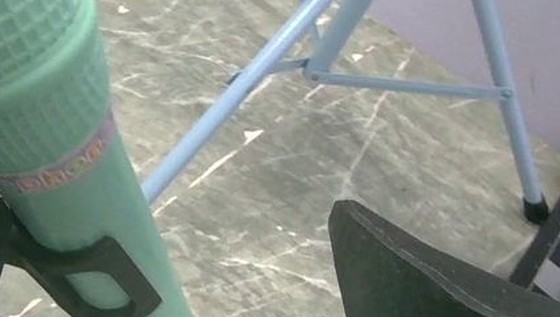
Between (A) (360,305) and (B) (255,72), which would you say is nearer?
(A) (360,305)

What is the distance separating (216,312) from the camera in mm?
378

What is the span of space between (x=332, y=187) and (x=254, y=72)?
17.3cm

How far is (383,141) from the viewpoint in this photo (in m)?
0.562

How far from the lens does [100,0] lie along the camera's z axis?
528mm

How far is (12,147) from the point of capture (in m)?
0.111

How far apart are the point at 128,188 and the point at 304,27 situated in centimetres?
23.3

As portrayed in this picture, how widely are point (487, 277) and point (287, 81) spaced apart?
46.9 centimetres

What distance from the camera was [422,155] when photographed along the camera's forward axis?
572 millimetres

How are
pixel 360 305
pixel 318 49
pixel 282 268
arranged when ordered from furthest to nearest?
pixel 318 49 → pixel 282 268 → pixel 360 305

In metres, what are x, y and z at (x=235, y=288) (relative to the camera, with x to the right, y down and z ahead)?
(-0.032, 0.088, 0.396)

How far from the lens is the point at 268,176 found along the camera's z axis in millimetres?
474

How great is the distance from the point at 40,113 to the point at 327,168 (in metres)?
0.410

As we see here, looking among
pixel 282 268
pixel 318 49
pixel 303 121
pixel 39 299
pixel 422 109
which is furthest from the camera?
pixel 422 109

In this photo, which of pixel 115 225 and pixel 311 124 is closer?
pixel 115 225

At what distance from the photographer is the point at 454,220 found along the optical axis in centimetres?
53.1

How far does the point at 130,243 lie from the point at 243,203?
0.288 metres

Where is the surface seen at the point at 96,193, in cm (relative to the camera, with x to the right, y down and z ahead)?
(-4.5, 0.9, 13.6)

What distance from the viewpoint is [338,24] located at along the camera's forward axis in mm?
451

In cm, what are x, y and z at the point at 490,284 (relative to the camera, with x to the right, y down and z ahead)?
(3.2, 1.9, 9.6)

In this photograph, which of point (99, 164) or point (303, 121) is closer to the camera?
point (99, 164)

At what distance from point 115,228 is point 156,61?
37.7 cm

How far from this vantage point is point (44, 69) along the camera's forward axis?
4.03 inches
